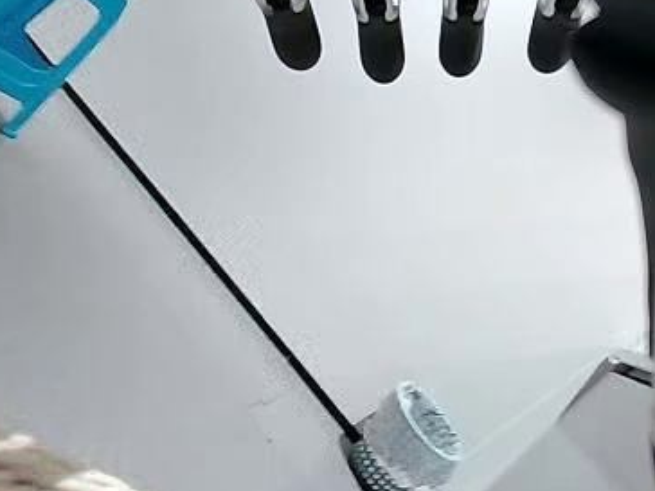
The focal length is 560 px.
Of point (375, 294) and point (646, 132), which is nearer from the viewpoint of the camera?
point (646, 132)

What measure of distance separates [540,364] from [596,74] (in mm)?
1821

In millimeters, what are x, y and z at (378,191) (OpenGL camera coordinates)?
(157, 164, -1683)

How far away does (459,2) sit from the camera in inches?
6.30

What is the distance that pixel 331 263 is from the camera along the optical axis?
1.694 meters

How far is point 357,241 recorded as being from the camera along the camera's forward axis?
169.3 cm

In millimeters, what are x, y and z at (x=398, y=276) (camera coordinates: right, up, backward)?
(219, -93, -1705)

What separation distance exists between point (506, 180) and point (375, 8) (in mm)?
1625

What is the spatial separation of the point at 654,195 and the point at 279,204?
1.619 meters

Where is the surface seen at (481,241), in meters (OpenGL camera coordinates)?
(0.479, 0.011, -1.704)

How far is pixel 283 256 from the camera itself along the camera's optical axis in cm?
168.4

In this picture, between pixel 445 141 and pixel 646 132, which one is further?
pixel 445 141

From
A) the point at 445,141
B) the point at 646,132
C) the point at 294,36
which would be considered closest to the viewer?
the point at 646,132

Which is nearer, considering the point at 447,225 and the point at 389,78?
the point at 389,78

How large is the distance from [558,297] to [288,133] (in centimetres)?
97.7

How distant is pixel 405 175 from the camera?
1.681 m

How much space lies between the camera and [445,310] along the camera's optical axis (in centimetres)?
171.5

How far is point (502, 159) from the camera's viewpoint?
5.507ft

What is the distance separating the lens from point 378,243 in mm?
1696

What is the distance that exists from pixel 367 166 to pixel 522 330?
0.705 meters

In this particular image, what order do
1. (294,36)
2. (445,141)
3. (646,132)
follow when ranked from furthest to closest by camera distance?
(445,141) → (294,36) → (646,132)

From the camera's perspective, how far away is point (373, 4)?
0.519ft

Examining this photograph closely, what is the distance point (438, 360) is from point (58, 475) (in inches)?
64.23
